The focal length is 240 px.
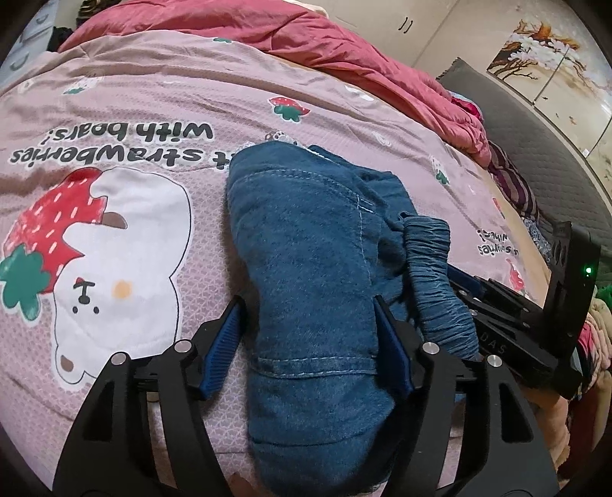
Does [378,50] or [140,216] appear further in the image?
[378,50]

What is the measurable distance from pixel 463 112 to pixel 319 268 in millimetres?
1211

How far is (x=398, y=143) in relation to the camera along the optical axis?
353mm

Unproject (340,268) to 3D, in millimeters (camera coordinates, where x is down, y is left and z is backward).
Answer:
(10, -15, -98)

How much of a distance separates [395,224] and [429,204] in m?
0.199

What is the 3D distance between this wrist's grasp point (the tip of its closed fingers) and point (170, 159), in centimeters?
14.8

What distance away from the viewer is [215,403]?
8.4cm

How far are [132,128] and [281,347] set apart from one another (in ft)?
0.692

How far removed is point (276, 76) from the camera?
1.059 feet

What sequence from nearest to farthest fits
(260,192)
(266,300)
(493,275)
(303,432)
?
(303,432) < (266,300) < (260,192) < (493,275)

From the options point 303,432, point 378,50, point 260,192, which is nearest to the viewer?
point 303,432

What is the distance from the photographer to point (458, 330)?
100 mm

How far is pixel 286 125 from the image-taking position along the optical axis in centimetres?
24.1

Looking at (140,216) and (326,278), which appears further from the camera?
(140,216)

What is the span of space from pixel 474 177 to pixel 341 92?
0.438 m

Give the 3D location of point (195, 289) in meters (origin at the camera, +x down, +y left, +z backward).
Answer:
(0.024, 0.058, -0.113)

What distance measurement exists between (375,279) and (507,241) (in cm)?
50.1

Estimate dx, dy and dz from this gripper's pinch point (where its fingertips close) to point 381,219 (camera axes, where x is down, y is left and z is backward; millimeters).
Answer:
(-49, -46, -5)

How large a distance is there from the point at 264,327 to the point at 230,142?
16.9 centimetres

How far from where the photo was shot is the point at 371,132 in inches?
12.79

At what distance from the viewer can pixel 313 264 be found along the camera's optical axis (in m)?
0.095

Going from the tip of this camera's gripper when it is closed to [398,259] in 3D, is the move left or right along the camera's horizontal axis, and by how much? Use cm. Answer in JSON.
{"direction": "right", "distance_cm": 5.5}

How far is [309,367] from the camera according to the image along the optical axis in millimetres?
73

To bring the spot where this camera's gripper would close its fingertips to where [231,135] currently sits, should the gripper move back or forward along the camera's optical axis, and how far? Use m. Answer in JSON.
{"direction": "forward", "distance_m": 0.062}

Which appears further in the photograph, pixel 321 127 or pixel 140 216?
pixel 321 127

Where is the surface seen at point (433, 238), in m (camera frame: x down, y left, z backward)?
(-0.003, -0.080, -0.131)

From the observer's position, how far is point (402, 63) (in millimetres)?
2042
